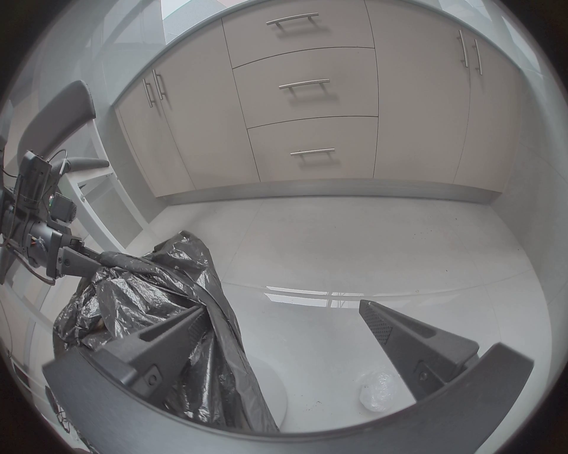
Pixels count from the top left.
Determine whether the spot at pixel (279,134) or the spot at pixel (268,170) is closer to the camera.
The spot at pixel (279,134)

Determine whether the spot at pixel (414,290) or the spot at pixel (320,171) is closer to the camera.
The spot at pixel (414,290)

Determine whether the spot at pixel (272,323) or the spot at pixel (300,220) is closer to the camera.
The spot at pixel (272,323)

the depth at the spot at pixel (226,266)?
Roughly 46.1 centimeters

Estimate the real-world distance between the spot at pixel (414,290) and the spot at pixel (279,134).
Roughly 61.9 centimeters

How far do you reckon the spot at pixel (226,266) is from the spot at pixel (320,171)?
Roughly 47.0 centimeters

